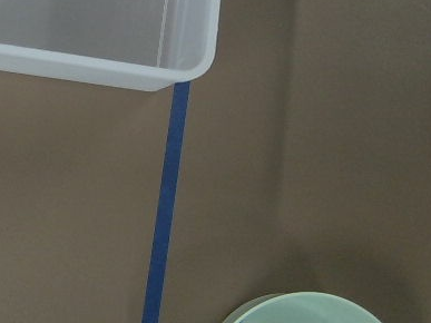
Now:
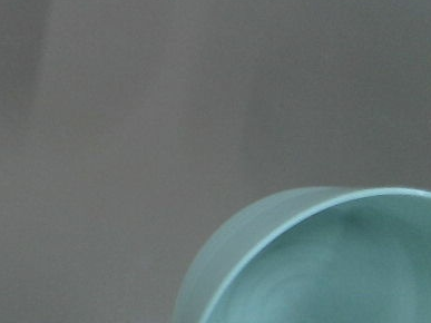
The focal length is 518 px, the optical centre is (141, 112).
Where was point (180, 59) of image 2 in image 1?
[389, 170]
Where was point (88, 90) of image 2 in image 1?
[319, 199]
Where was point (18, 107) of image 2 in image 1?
[269, 214]
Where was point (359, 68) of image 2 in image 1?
out of view
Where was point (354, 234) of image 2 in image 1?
out of view
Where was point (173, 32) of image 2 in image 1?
[379, 149]
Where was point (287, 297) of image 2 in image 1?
out of view
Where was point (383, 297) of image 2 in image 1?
out of view
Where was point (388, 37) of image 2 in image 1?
out of view
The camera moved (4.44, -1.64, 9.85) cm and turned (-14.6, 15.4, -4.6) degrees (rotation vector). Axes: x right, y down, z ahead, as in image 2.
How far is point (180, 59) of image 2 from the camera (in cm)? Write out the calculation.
Match in image 1: (389, 170)
Lens distortion: small
Corrected for the turn = (389, 170) rotated by (14.6, -15.4, 4.6) degrees = (234, 50)
Parallax in x = 234 - 180 = 54 px
Pixels from centre = 234 - 141 = 93 px
Depth = (focal length * move right - pixels from centre * move ahead) / parallax = (518 * 4.44 - 93 * 9.85) / 54 = (2299.92 - 916.05) / 54 = 1383.87 / 54 = 25.6 cm
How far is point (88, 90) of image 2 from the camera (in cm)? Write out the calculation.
Match in image 1: (319, 199)
Lens distortion: small
Corrected for the turn = (319, 199) rotated by (14.6, -15.4, 4.6) degrees = (170, 72)
Parallax in x = 170 - 88 = 82 px
Pixels from centre = 170 - 141 = 29 px
Depth = (focal length * move right - pixels from centre * move ahead) / parallax = (518 * 4.44 - 29 * 9.85) / 82 = (2299.92 - 285.65) / 82 = 2014.27 / 82 = 24.6 cm
